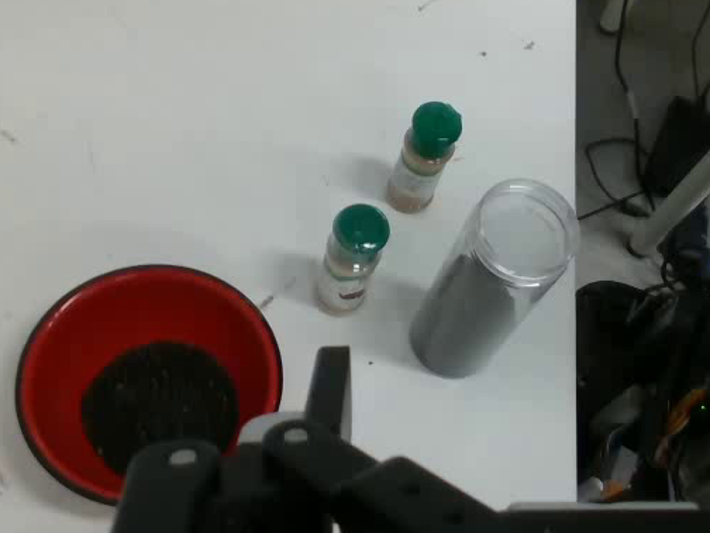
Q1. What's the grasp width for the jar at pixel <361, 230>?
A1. 3.5 centimetres

